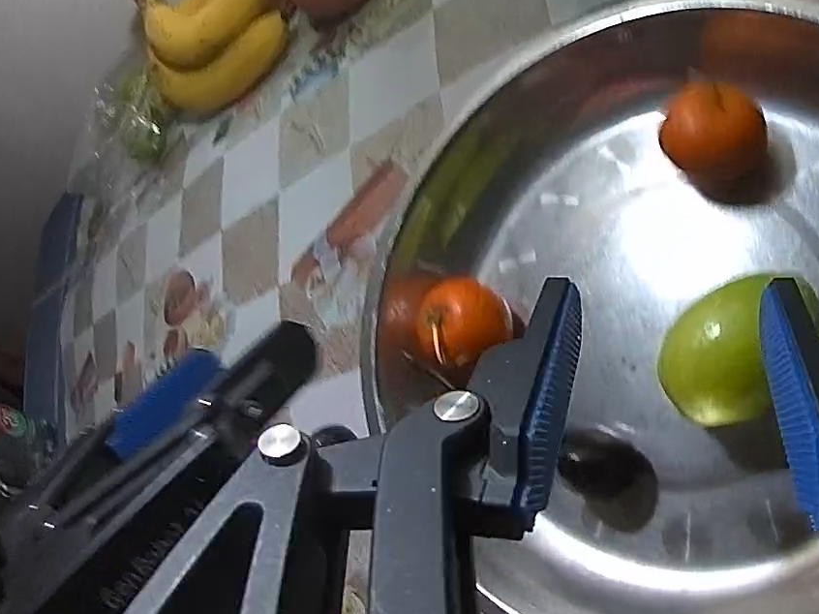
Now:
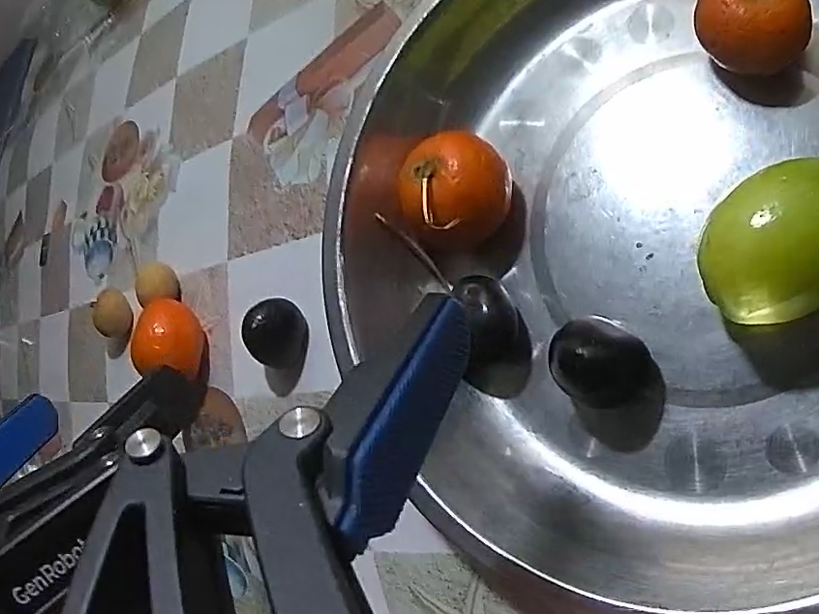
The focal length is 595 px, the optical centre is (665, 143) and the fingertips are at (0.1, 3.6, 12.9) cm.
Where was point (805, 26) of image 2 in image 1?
[760, 133]
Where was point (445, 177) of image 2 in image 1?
[451, 322]
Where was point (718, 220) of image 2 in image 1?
[673, 337]
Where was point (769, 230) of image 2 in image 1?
[718, 341]
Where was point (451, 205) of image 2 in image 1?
[459, 345]
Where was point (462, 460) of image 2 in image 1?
[493, 550]
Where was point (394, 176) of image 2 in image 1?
[413, 321]
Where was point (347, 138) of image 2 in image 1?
[371, 289]
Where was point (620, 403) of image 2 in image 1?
[618, 494]
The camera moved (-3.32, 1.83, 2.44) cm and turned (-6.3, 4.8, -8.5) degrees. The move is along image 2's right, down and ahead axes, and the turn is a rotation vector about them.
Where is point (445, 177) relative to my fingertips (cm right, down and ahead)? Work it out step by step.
Match in image 1: (451, 322)
Lens distortion: too large to triangulate
Estimated depth: about 16.7 cm
Right of the camera: about -6.5 cm
Down from the camera: about 1.0 cm
Offset = (right, down, depth) - fingertips = (-6.5, 1.0, 16.7) - (0.1, 3.6, 12.9) = (-6.6, -2.6, 3.8) cm
Between the fingers? no
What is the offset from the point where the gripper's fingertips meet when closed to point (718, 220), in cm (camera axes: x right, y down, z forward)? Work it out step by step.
Match in image 1: (673, 337)
Lens distortion: small
With the camera's turn undone = (673, 337) rotated by (6.3, -4.8, 8.5) degrees = (600, 263)
Shift in x = 600 - 718 = -118 px
Pixels from centre = 600 - 665 = -65 px
Depth = (focal length * move right - pixels from centre * move ahead) / shift = (595 * (-3.32) - (-65) * 2.44) / (-118) = (-1975.4 - (-158.6)) / (-118) = -1816.8 / (-118) = 15.4 cm
Right of the camera = (x - centre x) * depth / focal length = (718 - 665) * 15.4 / 595 = 1.4 cm
Down from the camera = (y - centre y) * depth / focal length = (220 - 143) * 15.4 / 595 = 2.0 cm
Offset = (right, down, depth) - fingertips = (1.4, 2.0, 15.4) - (0.1, 3.6, 12.9) = (1.3, -1.6, 2.5) cm
Between the fingers? no
